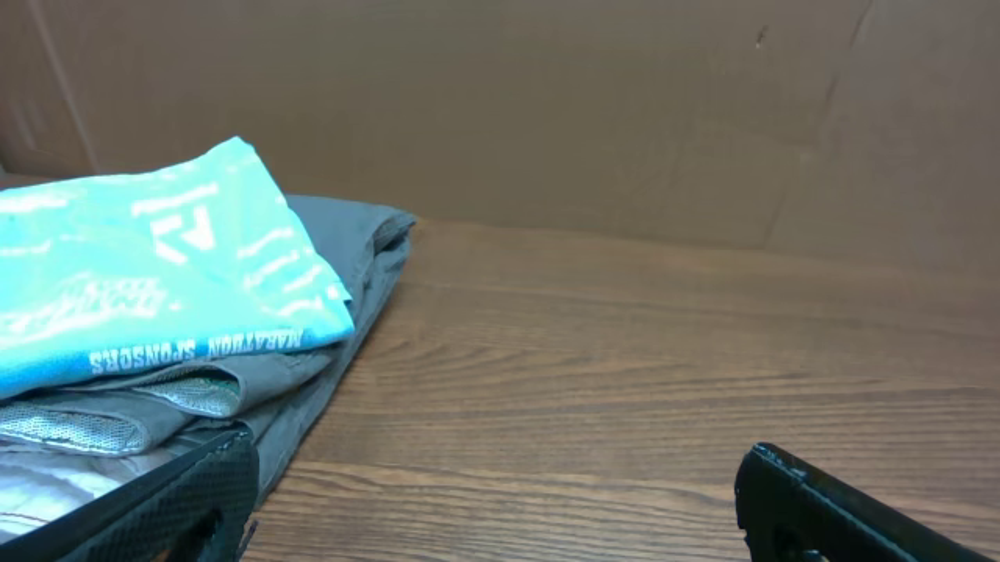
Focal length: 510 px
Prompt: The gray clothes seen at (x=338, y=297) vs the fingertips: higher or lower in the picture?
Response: higher

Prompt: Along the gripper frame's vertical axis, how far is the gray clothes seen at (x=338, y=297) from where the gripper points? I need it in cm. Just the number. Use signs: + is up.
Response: -7.2

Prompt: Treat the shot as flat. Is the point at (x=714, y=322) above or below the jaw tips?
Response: above

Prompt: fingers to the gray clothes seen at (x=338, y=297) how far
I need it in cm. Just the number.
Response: 23.6

